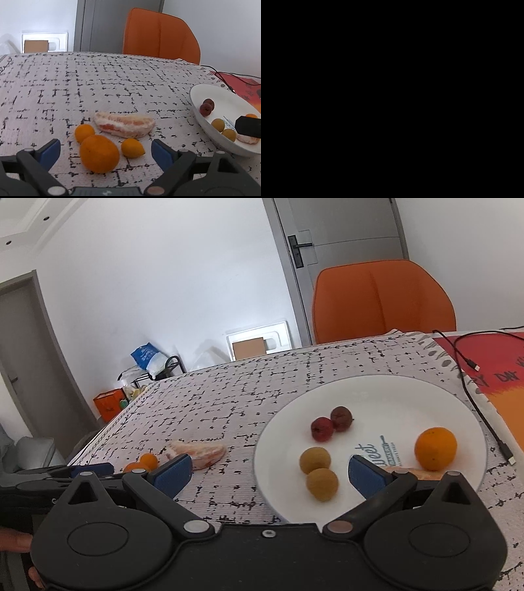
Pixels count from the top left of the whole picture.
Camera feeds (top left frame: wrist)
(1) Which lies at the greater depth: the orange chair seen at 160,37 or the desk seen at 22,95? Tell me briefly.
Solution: The orange chair sits farther back.
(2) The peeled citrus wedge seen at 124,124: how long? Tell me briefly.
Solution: Maybe 7.8 centimeters.
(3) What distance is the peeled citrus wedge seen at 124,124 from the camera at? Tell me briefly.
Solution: I'd estimate 21.3 centimeters.
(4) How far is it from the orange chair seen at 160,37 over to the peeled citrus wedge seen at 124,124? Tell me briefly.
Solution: Somewhere around 71.6 centimeters.
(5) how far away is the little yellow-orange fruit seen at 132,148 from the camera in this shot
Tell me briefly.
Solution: Its depth is about 18.4 centimeters.
